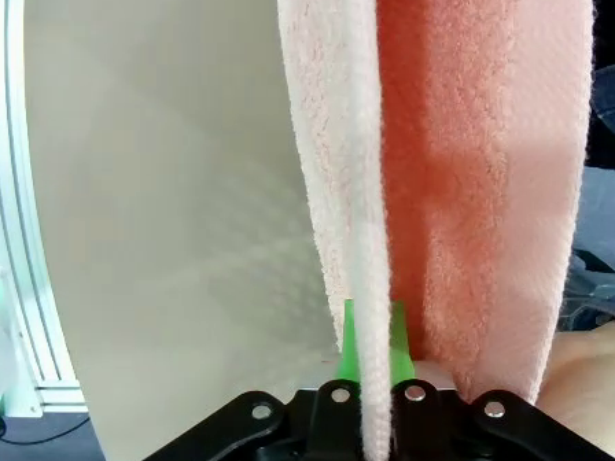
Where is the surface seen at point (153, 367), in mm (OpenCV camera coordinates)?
(-177, 155, 537)

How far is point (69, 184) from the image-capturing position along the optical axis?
0.469 metres

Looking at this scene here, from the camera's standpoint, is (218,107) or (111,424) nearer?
(218,107)

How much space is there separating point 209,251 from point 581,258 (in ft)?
4.381

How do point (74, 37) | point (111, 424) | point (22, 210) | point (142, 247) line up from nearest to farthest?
1. point (74, 37)
2. point (142, 247)
3. point (111, 424)
4. point (22, 210)

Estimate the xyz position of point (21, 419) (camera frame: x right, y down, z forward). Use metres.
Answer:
(-1.073, 0.703, 1.548)

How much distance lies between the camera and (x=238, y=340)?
1.779ft

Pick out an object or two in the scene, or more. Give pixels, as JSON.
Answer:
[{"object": "towel", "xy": [435, 115]}]

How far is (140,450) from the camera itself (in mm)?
566

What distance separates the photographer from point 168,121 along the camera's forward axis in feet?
1.537

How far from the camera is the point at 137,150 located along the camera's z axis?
0.471 m

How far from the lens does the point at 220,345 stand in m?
0.540

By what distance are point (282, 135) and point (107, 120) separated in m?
0.176

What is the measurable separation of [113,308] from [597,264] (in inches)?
55.43

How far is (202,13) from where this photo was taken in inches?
17.47

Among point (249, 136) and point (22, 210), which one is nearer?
point (249, 136)

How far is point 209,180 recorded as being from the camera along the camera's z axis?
0.490 meters

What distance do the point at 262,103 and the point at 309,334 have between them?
0.840 ft
